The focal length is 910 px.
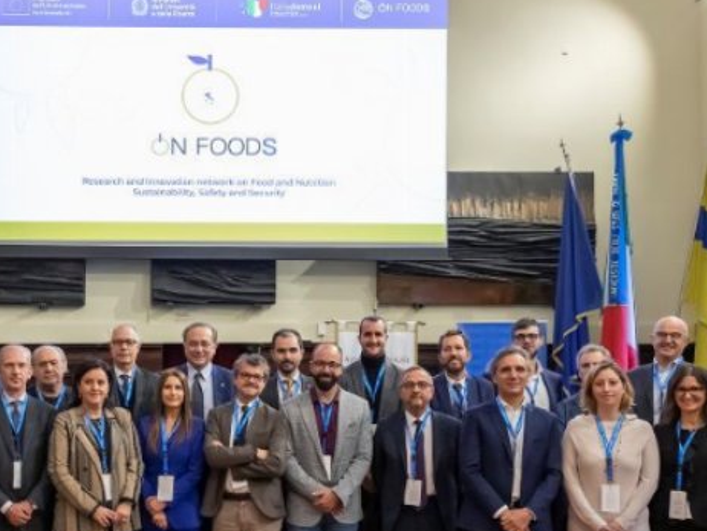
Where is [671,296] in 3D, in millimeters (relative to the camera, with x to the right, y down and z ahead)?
(2479, 248, 7302)

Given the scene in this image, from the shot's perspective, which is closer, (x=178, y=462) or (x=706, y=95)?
(x=178, y=462)

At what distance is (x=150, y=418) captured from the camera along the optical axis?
399 centimetres

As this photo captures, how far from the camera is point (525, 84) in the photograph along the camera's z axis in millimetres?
7331

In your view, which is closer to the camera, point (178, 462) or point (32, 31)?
point (178, 462)

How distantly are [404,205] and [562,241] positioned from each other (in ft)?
4.00

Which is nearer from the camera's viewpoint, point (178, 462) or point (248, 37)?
point (178, 462)

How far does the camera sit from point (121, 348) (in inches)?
170

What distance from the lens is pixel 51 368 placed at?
408 centimetres

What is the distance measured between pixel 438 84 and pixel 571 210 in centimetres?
137

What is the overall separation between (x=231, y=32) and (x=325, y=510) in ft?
13.5

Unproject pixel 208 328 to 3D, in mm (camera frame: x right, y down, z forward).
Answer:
(-714, 310, 4460)

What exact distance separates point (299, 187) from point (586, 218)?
2.24 meters

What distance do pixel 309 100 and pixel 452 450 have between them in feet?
11.8

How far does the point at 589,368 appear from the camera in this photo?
395 cm

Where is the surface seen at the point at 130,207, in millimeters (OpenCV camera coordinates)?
(-1637, -426, 6675)

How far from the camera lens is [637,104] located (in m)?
7.45

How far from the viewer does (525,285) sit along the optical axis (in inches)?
281

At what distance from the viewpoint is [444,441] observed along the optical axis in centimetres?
398

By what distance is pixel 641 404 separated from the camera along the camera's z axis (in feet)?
14.4

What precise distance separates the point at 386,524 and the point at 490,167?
392 centimetres
